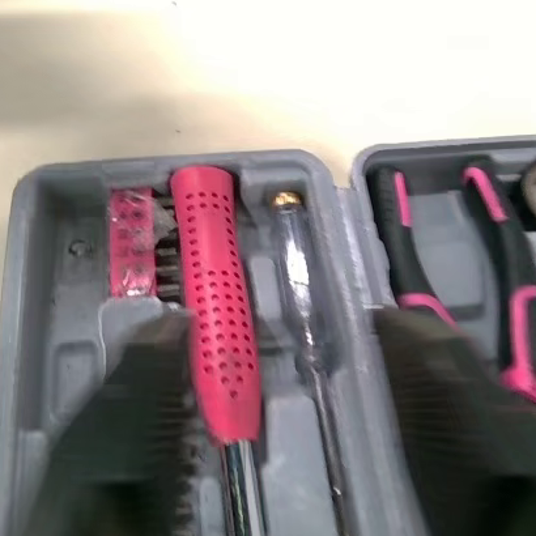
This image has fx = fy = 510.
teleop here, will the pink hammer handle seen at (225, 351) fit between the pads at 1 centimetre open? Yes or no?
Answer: no
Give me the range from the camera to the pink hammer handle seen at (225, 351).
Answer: 168 millimetres
